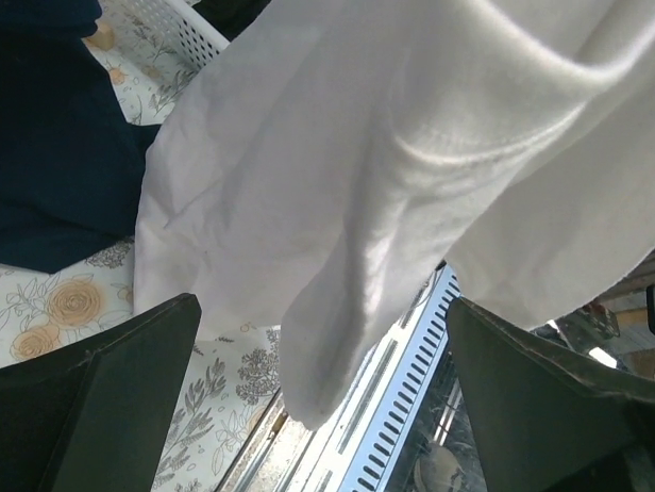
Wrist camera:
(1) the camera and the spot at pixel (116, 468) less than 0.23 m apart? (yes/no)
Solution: yes
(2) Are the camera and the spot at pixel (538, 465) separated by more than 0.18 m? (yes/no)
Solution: no
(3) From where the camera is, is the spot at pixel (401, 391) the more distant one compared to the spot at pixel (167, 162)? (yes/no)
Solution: yes
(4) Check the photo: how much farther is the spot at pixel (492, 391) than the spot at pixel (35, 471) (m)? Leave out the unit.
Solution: 0.041
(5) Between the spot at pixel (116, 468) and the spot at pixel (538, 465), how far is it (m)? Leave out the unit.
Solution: 0.094
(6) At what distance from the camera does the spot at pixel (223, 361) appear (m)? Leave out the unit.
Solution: 0.362
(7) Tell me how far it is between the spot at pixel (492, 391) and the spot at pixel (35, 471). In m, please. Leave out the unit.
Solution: 0.102
